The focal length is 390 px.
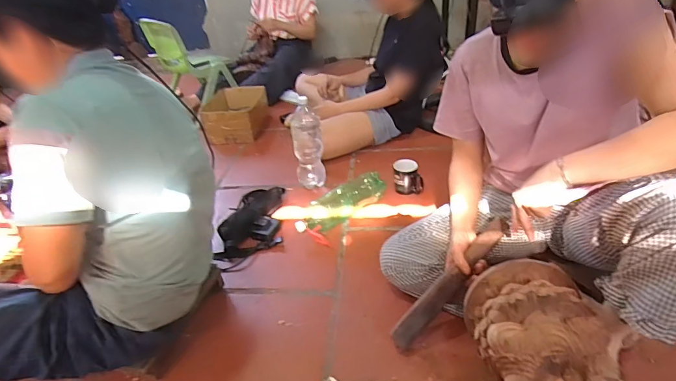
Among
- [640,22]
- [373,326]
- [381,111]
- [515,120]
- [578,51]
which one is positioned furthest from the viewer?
[381,111]

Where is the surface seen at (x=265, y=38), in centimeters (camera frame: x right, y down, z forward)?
(-43.8, -91.3, 238.1)

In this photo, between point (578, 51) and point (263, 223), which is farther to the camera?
point (263, 223)

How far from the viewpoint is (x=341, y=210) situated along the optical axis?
1.29 metres

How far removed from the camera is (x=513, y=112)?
2.717 feet

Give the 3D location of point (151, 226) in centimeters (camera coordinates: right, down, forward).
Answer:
(-33.5, 6.5, 70.9)

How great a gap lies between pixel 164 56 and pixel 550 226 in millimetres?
1959

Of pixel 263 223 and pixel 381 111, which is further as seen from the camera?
pixel 381 111

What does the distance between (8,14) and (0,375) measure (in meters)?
0.59

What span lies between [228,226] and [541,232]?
90.7cm

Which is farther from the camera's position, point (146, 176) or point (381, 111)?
point (381, 111)

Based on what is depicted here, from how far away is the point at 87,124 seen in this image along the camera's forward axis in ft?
2.06

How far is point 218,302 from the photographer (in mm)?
1033

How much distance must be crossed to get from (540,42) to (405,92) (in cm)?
90.6

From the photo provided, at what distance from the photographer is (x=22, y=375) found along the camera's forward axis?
0.69m

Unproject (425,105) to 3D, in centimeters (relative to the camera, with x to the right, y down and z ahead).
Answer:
(36.9, -35.7, 165.2)

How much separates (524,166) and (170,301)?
80.0 cm

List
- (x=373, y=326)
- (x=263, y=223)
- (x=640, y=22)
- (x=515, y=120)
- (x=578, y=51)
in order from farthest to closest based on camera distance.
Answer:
(x=263, y=223)
(x=373, y=326)
(x=515, y=120)
(x=578, y=51)
(x=640, y=22)

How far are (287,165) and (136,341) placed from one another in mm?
1089

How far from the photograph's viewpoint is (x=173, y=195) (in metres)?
0.75

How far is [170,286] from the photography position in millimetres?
789

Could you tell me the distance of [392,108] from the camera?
1.65 metres

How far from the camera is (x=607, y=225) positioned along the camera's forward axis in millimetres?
663
